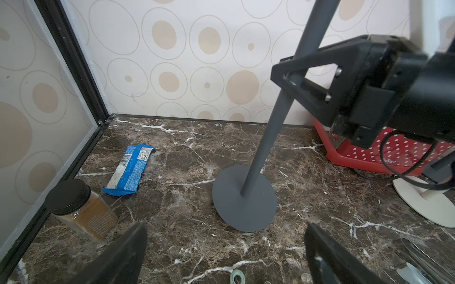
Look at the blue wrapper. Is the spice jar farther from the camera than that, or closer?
closer
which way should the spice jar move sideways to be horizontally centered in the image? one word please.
right
